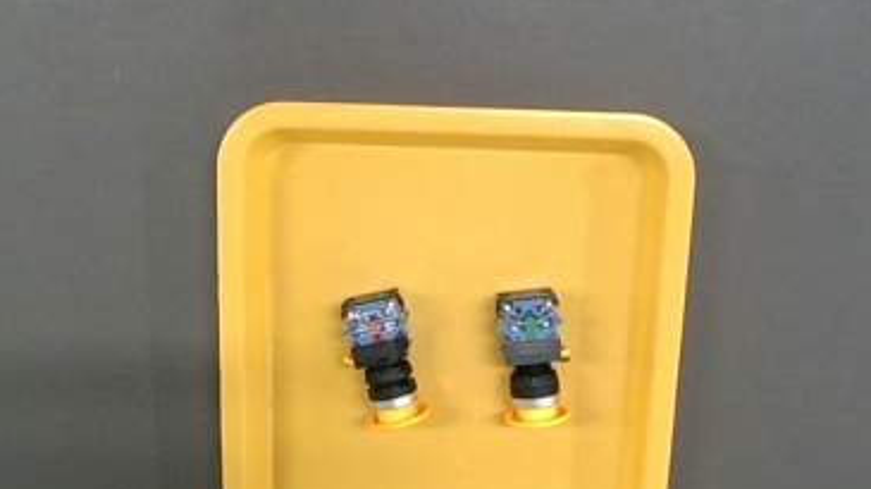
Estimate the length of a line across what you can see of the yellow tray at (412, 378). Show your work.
Actual size ≈ 26.1 cm
Endpoints: (222, 371), (673, 388)
Size in pixels = √((673 − 222)² + (388 − 371)²) = 451 px
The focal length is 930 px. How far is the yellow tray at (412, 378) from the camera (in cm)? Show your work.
Distance from the camera = focal length × actual size ÷ size in pixels = 930 × 26.1 ÷ 451 = 53.8 cm
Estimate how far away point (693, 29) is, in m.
0.516
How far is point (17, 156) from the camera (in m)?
0.541
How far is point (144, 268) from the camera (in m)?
0.554
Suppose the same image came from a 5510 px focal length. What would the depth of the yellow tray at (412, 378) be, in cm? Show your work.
Distance from the camera = focal length × actual size ÷ size in pixels = 5510 × 26.1 ÷ 451 = 318.9 cm
